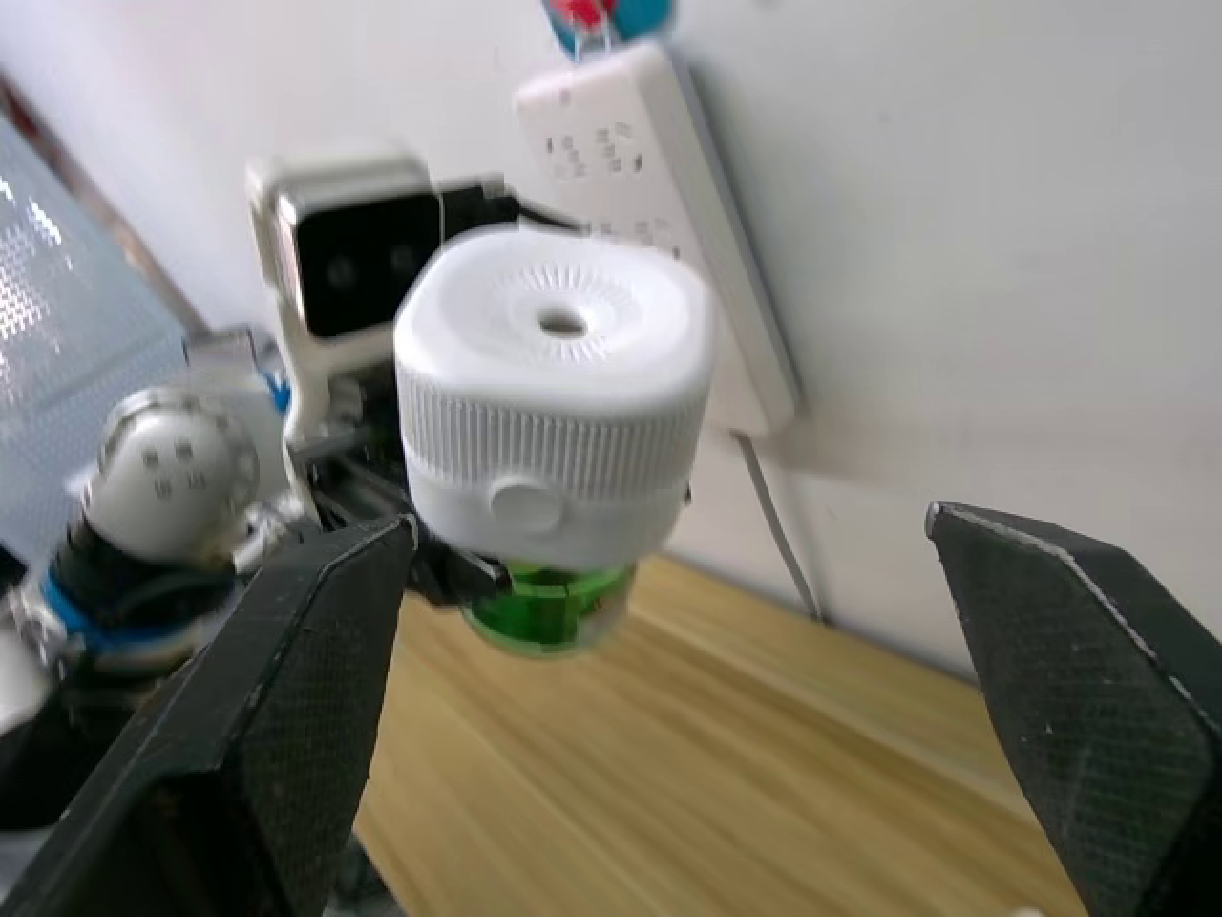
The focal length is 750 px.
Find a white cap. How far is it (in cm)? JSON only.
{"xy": [554, 354], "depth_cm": 11.4}
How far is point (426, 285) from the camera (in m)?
0.121
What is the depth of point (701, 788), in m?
0.405
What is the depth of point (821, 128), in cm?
26.2
